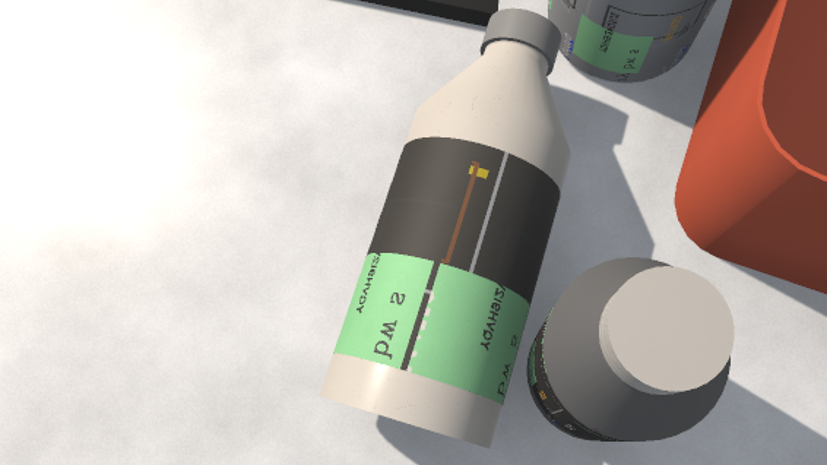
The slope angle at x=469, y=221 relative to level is 7 deg.
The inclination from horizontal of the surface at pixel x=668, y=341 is 0 deg.
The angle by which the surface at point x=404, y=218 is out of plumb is 53 deg.
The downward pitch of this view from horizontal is 73 deg.
